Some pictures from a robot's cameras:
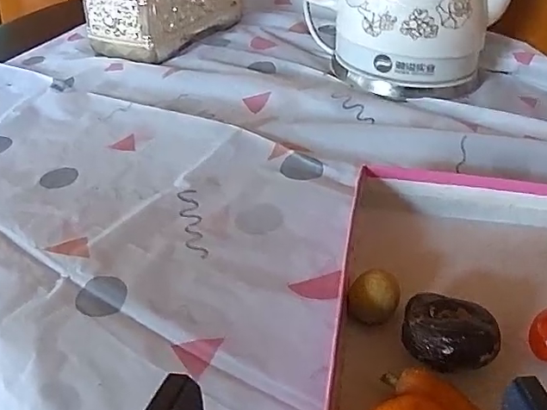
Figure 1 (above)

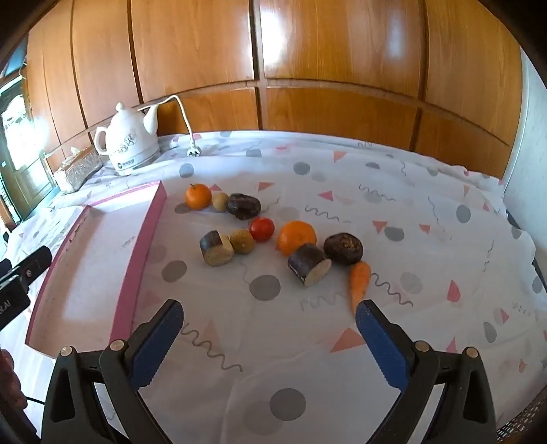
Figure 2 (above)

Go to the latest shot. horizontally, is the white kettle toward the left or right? left
